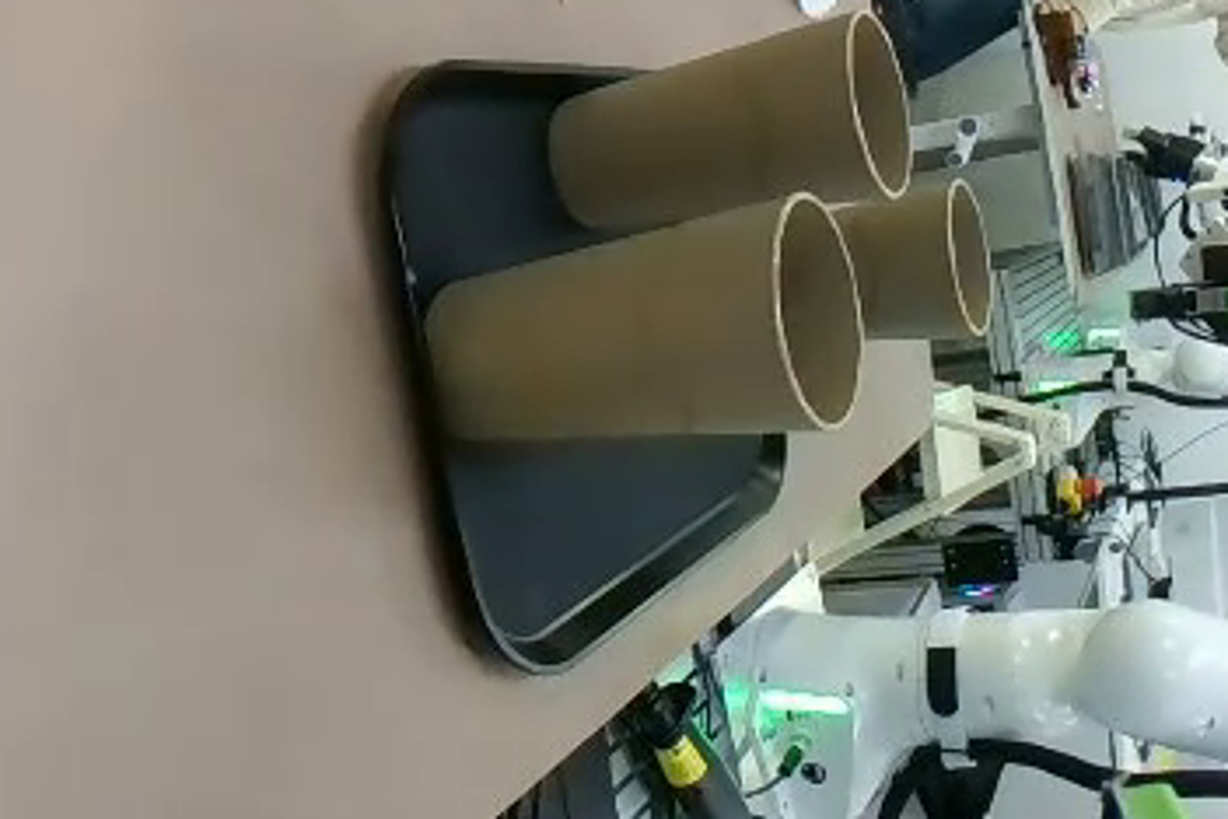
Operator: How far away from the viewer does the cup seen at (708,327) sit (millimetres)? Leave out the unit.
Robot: 416
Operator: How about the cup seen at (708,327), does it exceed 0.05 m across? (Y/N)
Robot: Y
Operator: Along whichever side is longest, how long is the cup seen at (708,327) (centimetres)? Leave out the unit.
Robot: 16.2
